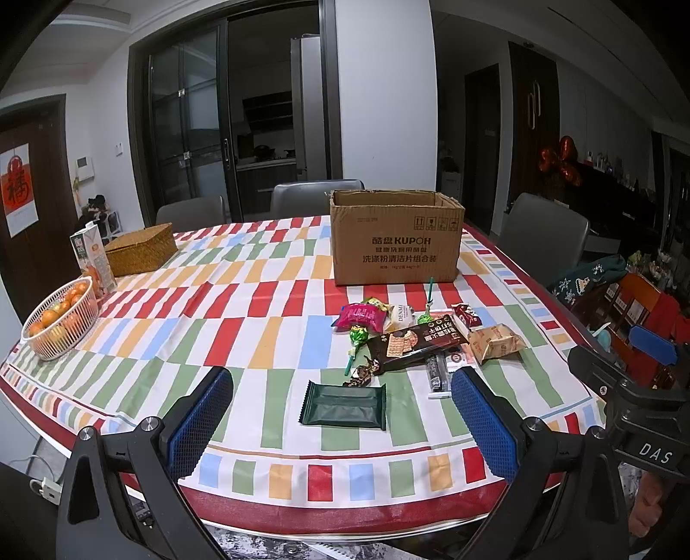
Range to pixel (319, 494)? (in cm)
Approx. 18.9 cm.
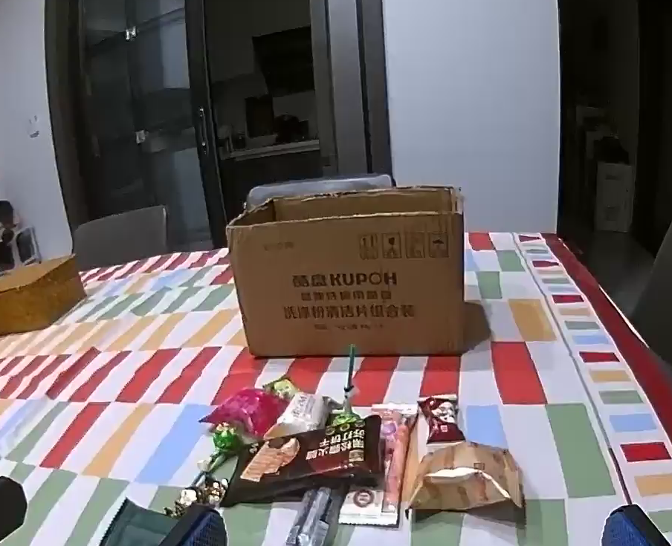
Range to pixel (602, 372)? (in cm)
Approx. 38.6 cm.
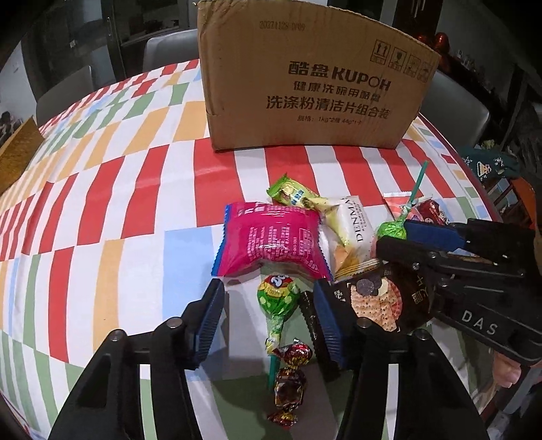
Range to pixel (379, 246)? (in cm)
Approx. 13.0 cm.
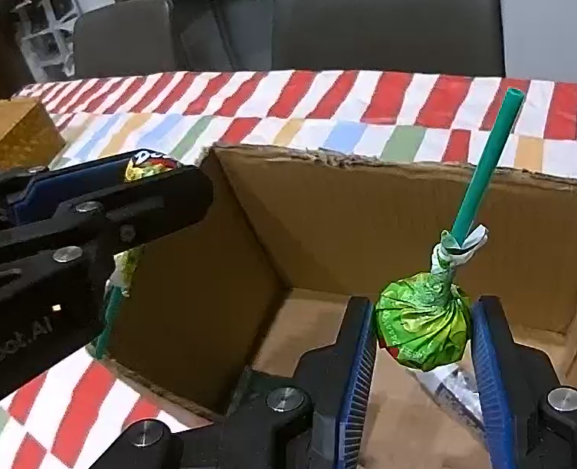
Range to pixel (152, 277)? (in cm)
Approx. 25.9 cm.
